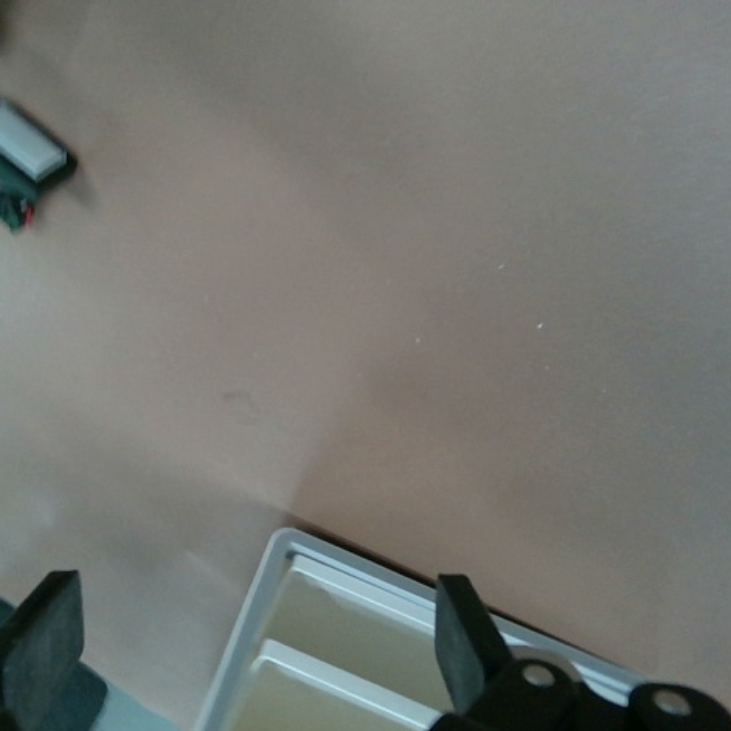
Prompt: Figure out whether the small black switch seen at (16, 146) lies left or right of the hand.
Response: left

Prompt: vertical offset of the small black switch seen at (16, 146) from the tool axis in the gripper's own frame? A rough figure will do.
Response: 16 cm up

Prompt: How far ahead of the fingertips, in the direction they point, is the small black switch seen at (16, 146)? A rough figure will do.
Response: 15 cm

